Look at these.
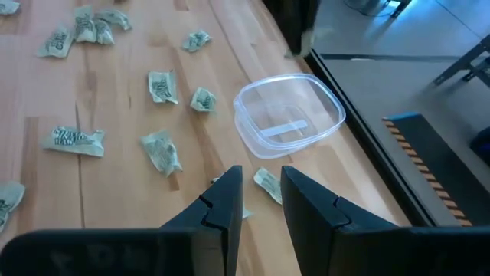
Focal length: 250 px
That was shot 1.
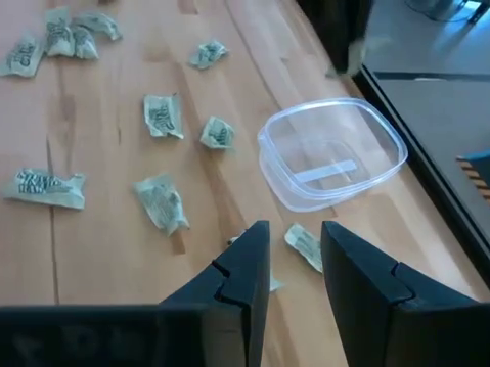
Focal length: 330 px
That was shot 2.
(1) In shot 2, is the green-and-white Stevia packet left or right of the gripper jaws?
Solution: left
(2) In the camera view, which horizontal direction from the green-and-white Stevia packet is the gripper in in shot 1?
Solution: right
